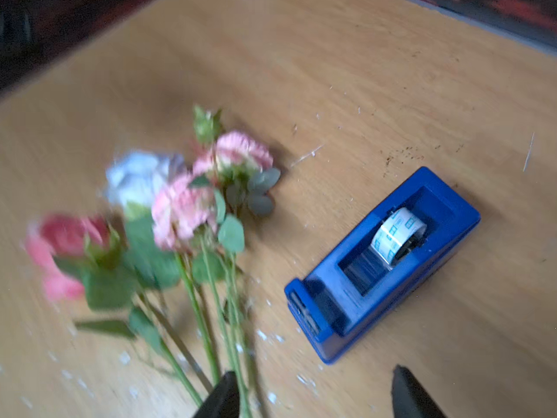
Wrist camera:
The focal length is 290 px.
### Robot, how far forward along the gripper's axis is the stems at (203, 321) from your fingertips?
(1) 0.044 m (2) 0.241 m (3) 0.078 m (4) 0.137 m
4

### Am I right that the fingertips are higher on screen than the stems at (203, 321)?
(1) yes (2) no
2

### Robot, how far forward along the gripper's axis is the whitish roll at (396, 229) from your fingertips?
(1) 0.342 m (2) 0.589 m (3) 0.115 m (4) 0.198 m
3

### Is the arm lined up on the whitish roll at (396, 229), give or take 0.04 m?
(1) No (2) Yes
1

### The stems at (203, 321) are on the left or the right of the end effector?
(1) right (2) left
2

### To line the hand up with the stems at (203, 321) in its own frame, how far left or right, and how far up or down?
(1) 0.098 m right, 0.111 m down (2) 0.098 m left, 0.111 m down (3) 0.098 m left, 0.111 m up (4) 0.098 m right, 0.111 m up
2

